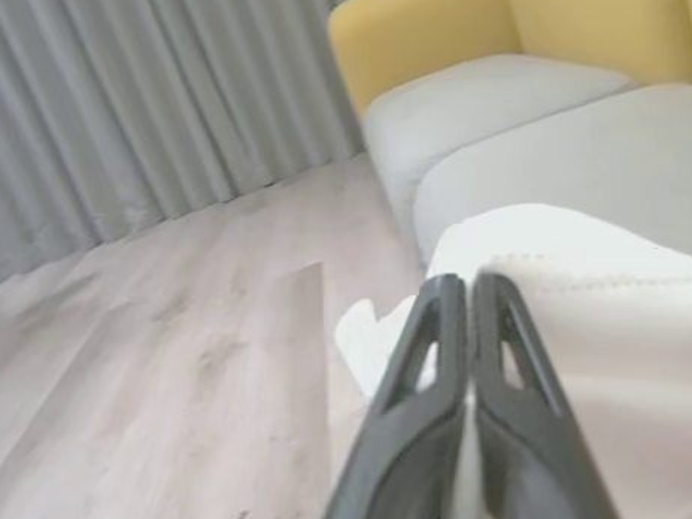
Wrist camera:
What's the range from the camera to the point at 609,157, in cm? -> 91.5 cm
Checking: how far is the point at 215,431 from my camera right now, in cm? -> 143.2 cm
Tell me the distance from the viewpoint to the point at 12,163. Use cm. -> 330.1 cm
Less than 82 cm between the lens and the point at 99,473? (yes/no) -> No
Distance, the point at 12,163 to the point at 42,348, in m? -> 1.319 m
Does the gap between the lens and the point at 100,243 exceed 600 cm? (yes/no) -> No
